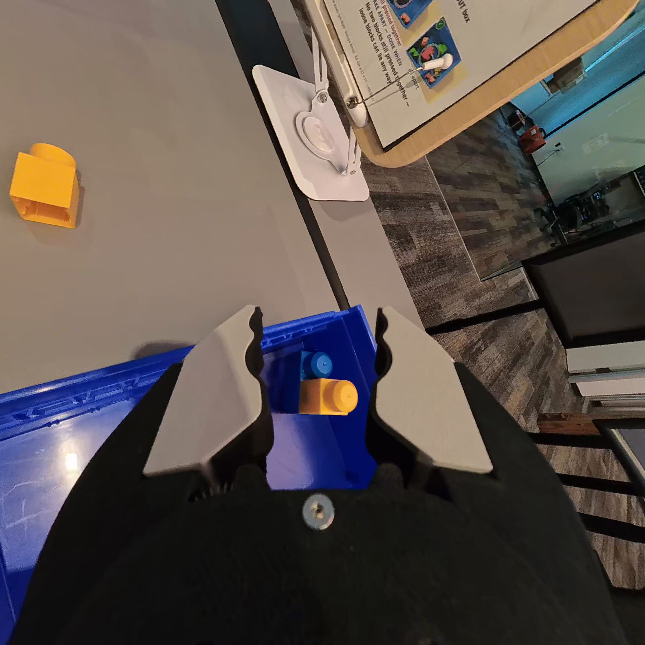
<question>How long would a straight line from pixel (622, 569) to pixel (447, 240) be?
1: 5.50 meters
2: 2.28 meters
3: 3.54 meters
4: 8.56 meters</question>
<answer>3</answer>
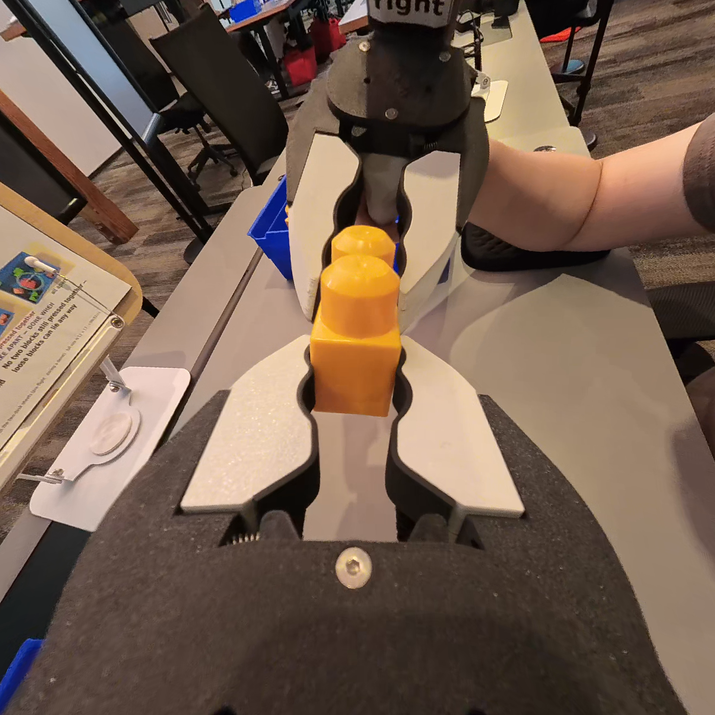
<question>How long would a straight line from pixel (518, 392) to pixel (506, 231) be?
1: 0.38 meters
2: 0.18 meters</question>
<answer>2</answer>
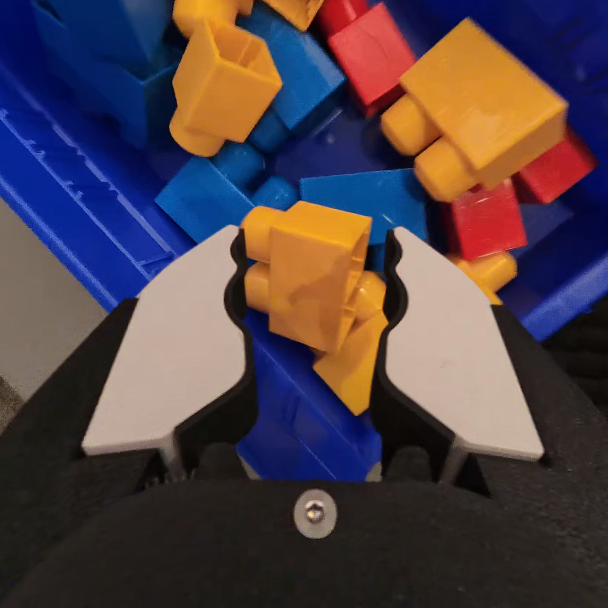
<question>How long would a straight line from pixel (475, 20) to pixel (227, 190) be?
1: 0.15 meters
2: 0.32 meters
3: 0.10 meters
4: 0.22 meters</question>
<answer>1</answer>
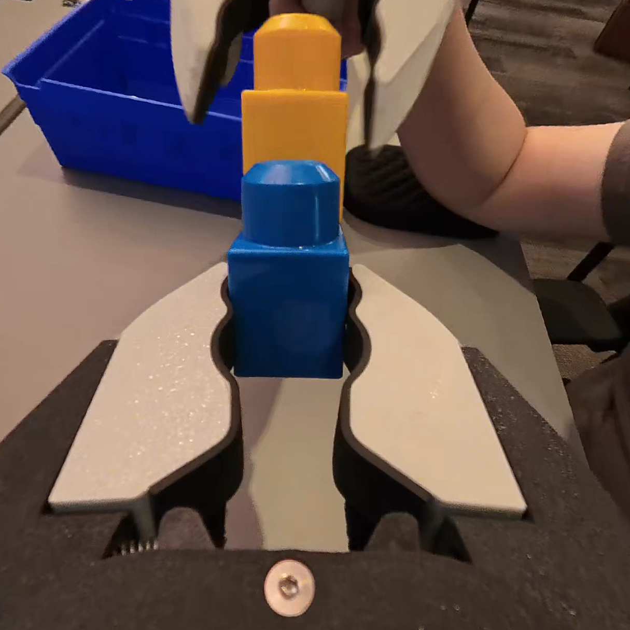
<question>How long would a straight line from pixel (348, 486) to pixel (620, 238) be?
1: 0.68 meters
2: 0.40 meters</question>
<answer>2</answer>
